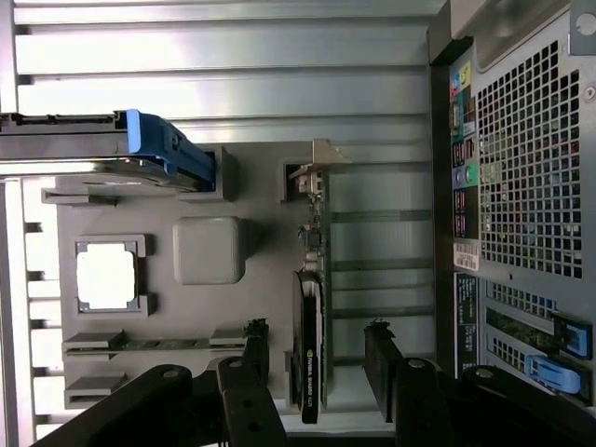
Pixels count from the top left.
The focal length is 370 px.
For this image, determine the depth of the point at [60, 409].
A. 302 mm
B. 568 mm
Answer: A.
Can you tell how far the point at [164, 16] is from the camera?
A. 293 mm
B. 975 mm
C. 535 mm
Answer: A.
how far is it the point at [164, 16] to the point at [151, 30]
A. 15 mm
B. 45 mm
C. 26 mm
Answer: A.
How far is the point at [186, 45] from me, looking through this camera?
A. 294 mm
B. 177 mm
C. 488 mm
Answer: A.
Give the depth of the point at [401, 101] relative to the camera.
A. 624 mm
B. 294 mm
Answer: B.
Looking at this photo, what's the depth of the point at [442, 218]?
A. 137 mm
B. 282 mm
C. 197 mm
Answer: B.
